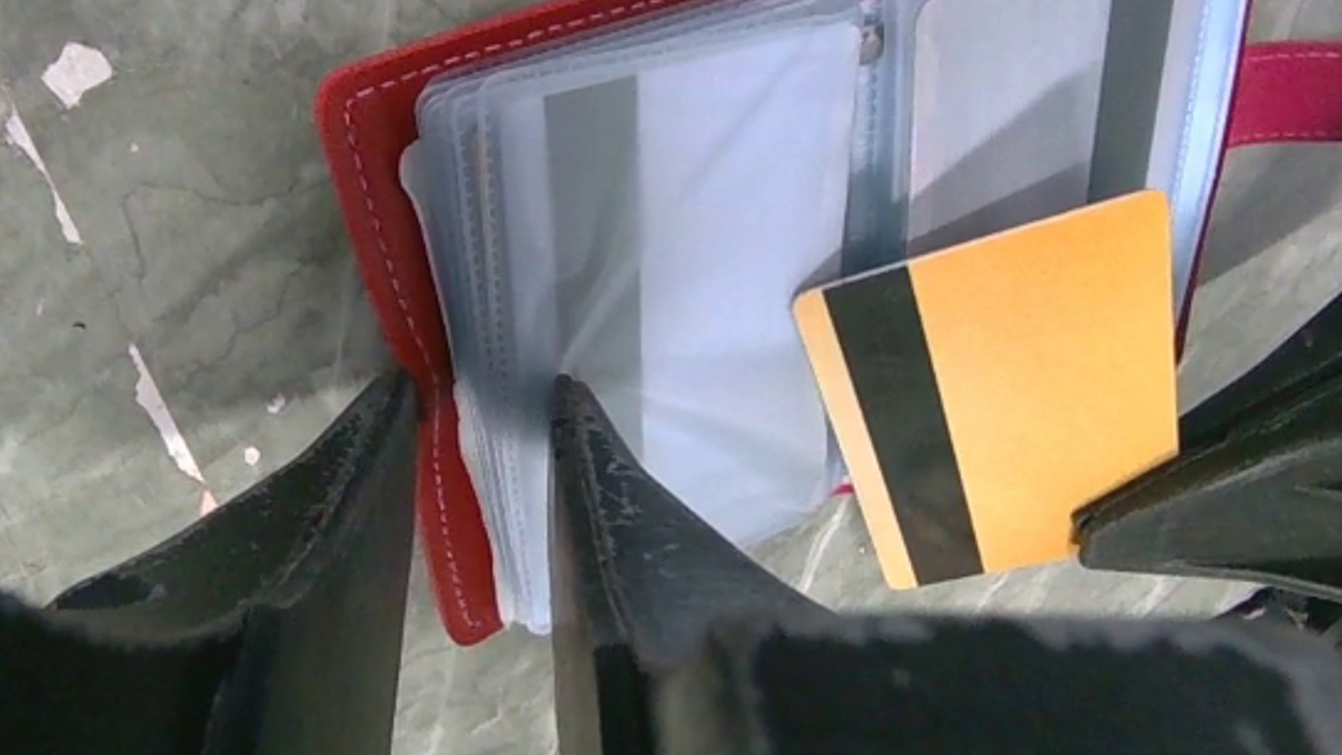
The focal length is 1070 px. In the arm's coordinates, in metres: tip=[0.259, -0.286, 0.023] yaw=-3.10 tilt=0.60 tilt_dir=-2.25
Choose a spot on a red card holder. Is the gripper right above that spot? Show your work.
Red card holder: at (1316, 90)
Spot straight below the gripper: (485, 396)
Error right in the image: about 0.168 m
Error up in the image: about 0.025 m
Image right, in the arm's axes = (cos(yaw), sin(yaw)) = (cos(-3.10), sin(-3.10)) = (-0.999, -0.042)
Image up, in the arm's axes = (-sin(yaw), cos(yaw)) = (0.042, -0.999)
Move = error right * image right + error up * image up = 0.168 * (-0.999, -0.042) + 0.025 * (0.042, -0.999) = (-0.167, -0.032) m
New position = tip + move = (0.259, -0.286) + (-0.167, -0.032) = (0.092, -0.318) m
Length of the move = sqrt((-0.167)^2 + (-0.032)^2) = 0.170 m
Lined up (within 0.02 m)? 0.170 >= 0.02, so no
